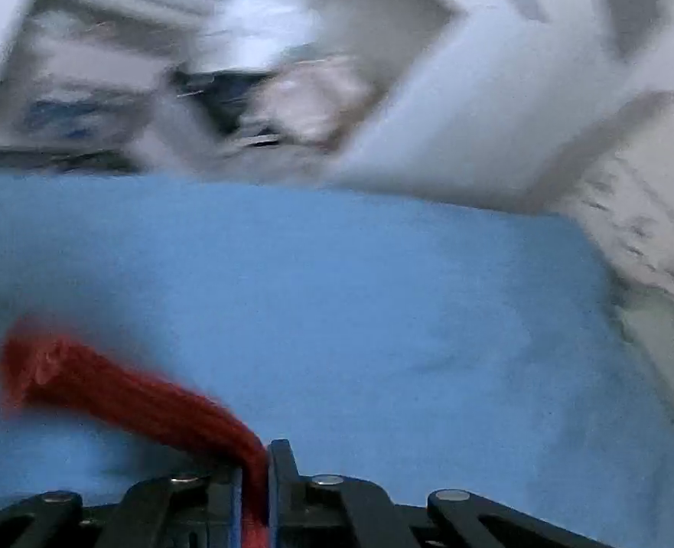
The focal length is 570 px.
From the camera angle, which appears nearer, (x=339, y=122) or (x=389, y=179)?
(x=339, y=122)

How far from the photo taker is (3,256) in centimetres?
21.7

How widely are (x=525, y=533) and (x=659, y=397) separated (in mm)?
981

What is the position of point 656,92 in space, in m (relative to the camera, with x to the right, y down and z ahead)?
(1.003, -0.571, 1.517)

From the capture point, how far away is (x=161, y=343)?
0.799 ft

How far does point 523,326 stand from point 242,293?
363mm

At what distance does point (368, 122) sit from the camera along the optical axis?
2.847 feet

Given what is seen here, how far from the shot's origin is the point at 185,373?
0.24 meters

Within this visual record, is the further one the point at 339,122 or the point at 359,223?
the point at 339,122

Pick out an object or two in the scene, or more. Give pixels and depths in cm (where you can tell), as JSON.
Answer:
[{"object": "shelf", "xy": [266, 11], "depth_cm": 90.2}, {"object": "sleeve", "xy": [128, 389]}]

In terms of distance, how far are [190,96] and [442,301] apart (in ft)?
2.15

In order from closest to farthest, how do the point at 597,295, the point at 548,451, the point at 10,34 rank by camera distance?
the point at 548,451 → the point at 10,34 → the point at 597,295

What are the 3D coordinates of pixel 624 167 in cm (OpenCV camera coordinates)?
(81.5, -30.6, 144.8)

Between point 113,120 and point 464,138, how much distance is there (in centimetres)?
69.9

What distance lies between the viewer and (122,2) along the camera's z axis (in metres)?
0.73

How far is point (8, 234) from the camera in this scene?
0.23m

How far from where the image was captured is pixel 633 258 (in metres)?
1.41

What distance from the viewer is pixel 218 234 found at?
0.32 metres
